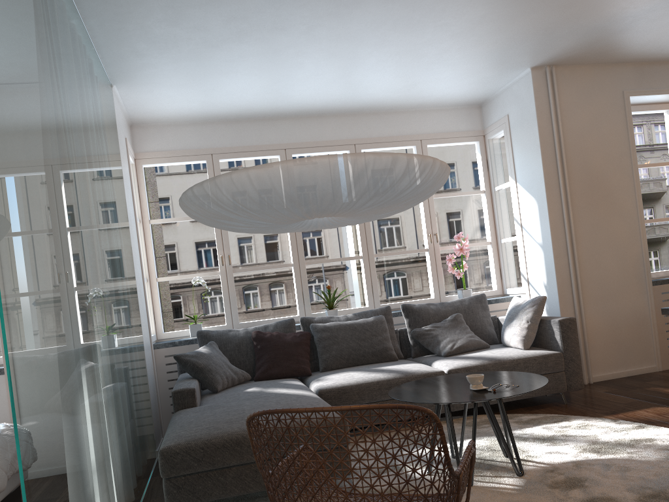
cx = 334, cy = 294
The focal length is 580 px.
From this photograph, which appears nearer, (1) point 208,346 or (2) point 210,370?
(2) point 210,370

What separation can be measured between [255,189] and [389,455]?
1923mm

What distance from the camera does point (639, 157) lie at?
5329cm

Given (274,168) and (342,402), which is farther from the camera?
(342,402)

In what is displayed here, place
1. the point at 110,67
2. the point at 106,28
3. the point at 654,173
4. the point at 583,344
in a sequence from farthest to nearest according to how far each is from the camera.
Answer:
the point at 654,173 > the point at 583,344 > the point at 110,67 > the point at 106,28

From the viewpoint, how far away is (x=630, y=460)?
9.81 ft

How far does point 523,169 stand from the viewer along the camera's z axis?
17.5ft

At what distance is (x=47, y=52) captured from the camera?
2357 mm

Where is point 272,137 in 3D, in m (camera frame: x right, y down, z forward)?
(-0.59, -1.49, 5.49)

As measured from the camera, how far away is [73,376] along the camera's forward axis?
7.02ft

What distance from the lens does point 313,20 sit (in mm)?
3669

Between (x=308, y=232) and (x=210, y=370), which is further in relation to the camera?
(x=308, y=232)

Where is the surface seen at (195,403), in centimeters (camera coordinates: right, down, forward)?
(-91, 71, 378)

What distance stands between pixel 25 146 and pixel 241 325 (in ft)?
11.8

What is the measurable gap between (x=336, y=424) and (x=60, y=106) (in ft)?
6.01

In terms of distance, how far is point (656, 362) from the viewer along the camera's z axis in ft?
17.1

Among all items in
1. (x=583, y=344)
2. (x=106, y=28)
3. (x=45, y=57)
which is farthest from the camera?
(x=583, y=344)

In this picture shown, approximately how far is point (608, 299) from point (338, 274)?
53857mm

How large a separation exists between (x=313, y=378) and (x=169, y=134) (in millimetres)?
2647

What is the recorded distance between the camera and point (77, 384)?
2.18 meters

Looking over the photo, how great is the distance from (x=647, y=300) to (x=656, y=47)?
7.12ft

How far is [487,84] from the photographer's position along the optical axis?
532 cm

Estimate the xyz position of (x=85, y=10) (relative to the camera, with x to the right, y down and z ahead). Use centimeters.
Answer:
(-139, -158, 322)
